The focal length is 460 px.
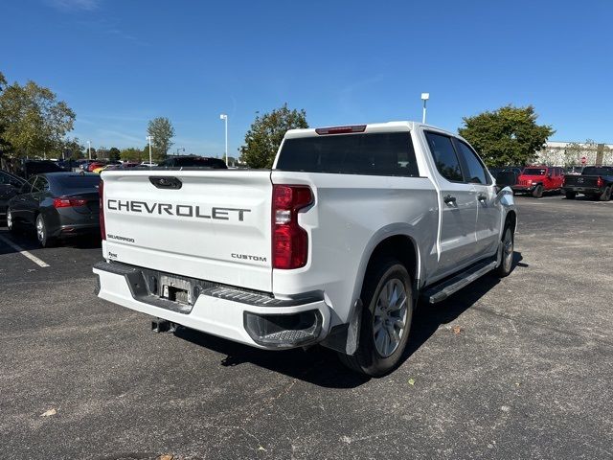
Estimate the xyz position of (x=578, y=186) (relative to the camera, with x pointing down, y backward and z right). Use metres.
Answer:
(-2.30, -24.23, 14.40)

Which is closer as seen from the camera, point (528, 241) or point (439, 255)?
point (439, 255)

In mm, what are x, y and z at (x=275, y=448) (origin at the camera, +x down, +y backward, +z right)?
(1269, -2672, -181)

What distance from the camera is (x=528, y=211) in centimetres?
1792

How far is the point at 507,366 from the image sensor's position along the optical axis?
3.80 meters

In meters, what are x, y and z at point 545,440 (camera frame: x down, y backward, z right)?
(1.27, -2.78, 1.45)

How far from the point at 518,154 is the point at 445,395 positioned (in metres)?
41.1

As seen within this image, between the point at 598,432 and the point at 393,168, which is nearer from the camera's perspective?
the point at 598,432

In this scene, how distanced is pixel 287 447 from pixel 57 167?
1075 inches

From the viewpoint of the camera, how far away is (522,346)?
4.24 metres

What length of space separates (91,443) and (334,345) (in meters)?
1.58

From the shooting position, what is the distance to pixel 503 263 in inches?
267

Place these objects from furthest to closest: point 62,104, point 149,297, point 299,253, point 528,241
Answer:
1. point 62,104
2. point 528,241
3. point 149,297
4. point 299,253

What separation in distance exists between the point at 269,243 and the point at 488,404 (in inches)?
76.0

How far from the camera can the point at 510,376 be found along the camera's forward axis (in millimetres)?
3627

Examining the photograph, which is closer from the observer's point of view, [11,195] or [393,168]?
[393,168]

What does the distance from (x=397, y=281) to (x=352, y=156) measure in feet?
4.88

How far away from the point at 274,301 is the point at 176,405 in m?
1.12

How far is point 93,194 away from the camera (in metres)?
8.55

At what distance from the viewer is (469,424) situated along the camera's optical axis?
2.95m

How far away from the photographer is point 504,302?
5.64m

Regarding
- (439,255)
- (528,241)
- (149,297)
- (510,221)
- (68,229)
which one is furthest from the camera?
(528,241)

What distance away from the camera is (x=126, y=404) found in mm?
3133
